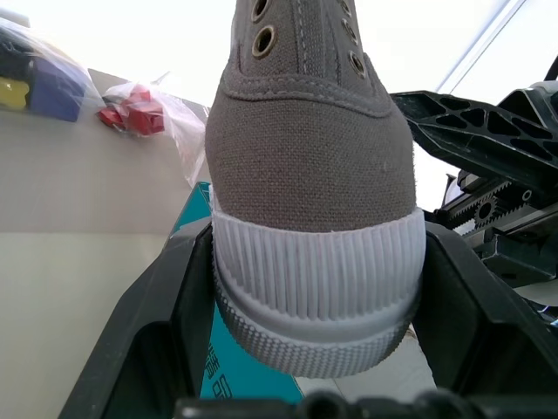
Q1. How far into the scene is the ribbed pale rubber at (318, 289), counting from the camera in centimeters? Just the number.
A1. 6.5

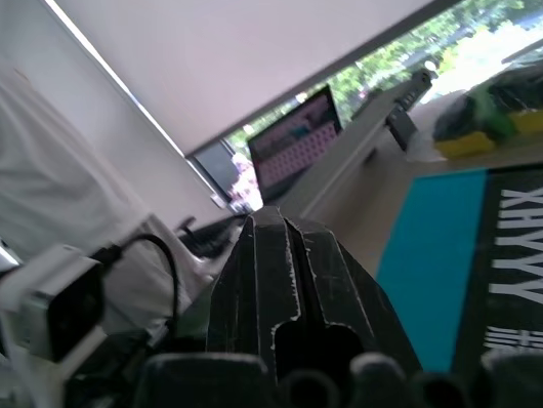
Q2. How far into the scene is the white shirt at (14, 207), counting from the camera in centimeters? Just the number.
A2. 92.8

